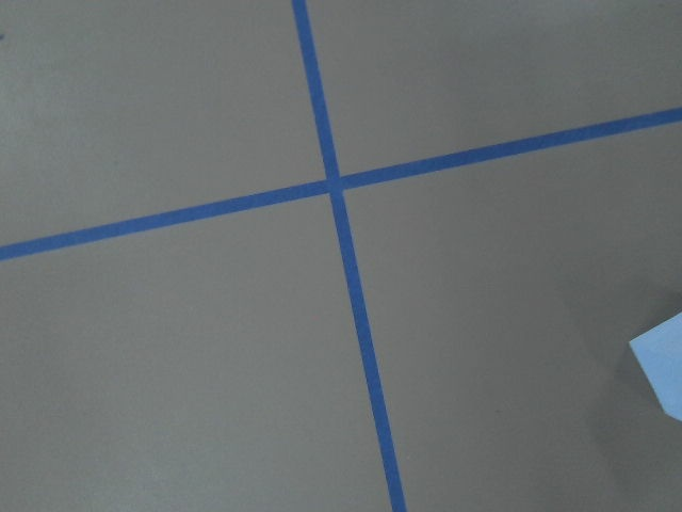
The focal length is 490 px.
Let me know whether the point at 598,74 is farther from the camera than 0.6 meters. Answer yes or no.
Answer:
No.
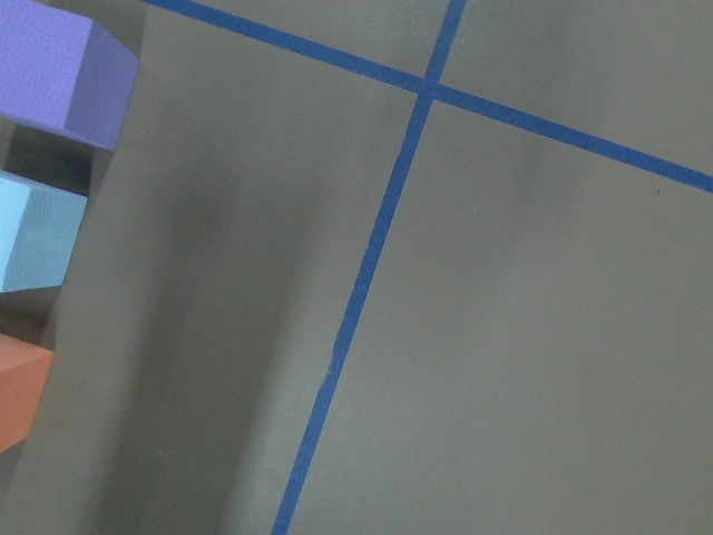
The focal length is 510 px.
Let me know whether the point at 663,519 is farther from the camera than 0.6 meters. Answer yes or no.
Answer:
No.
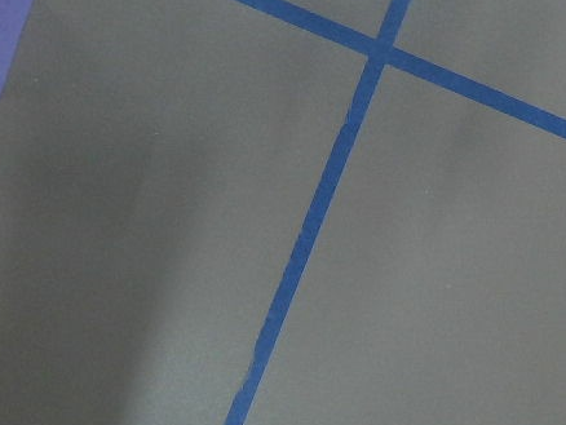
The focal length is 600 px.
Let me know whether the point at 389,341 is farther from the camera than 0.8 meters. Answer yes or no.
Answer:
No.
